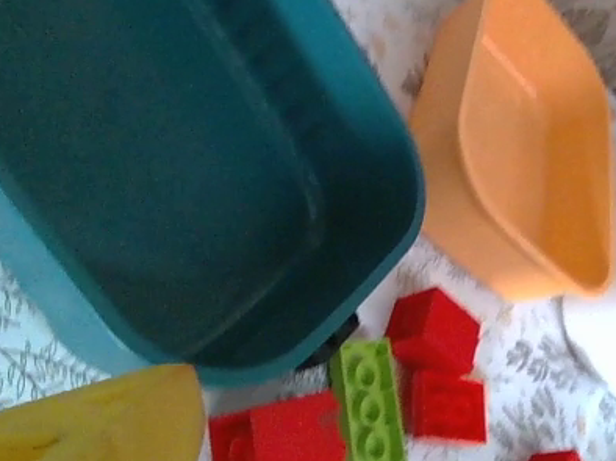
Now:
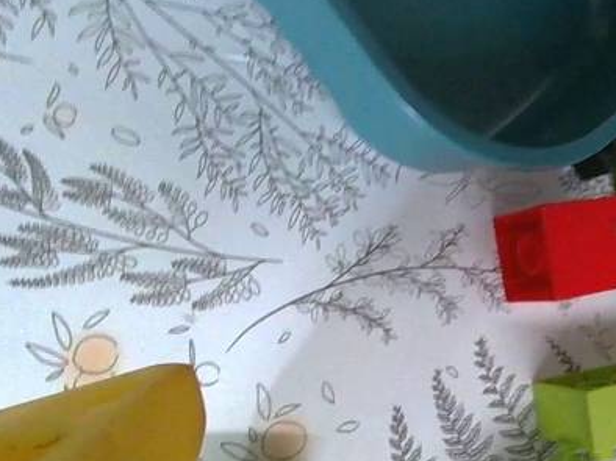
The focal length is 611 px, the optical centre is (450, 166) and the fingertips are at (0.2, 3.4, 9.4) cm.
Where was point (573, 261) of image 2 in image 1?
[280, 458]
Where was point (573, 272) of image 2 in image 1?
out of view
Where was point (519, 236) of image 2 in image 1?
[232, 437]
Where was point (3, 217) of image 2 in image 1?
out of view
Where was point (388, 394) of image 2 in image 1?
out of view
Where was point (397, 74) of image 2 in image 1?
[106, 303]
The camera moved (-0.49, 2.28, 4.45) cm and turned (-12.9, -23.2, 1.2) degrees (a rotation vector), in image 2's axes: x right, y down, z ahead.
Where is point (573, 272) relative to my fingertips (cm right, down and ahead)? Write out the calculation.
Same point in image 1: out of view, so can't triangulate
Estimated depth: about 20.0 cm
Right of the camera = (x - centre x) * depth / focal length = (573 - 450) * 20.0 / 611 = 4.0 cm
Down from the camera = (y - centre y) * depth / focal length = (272 - 166) * 20.0 / 611 = 3.5 cm
Offset = (right, down, depth) - fingertips = (4.0, 3.5, 20.0) - (0.2, 3.4, 9.4) = (3.8, 0.1, 10.6) cm
Between the fingers? no
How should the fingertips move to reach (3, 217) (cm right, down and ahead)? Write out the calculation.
Same point in image 1: out of view, so can't triangulate
Estimated depth: about 16.1 cm
Right of the camera = (x - centre x) * depth / focal length = (3 - 450) * 16.1 / 611 = -11.8 cm
Down from the camera = (y - centre y) * depth / focal length = (217 - 166) * 16.1 / 611 = 1.3 cm
Offset = (right, down, depth) - fingertips = (-11.8, 1.3, 16.1) - (0.2, 3.4, 9.4) = (-12.0, -2.1, 6.7) cm
Between the fingers? no
